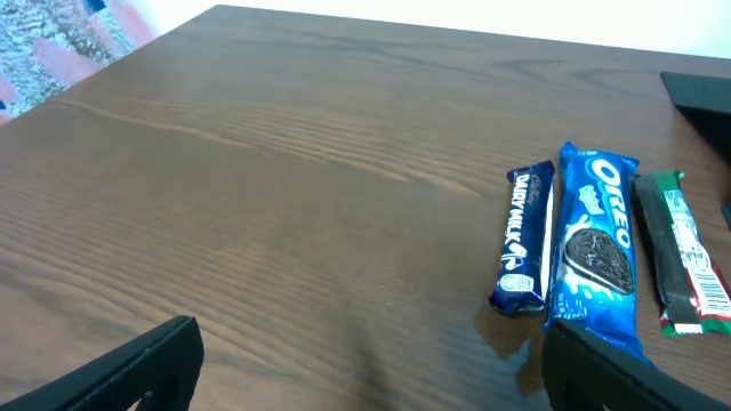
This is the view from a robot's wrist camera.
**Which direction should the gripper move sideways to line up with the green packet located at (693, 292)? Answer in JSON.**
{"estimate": "right"}

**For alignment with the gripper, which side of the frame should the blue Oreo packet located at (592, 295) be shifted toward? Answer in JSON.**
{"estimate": "left"}

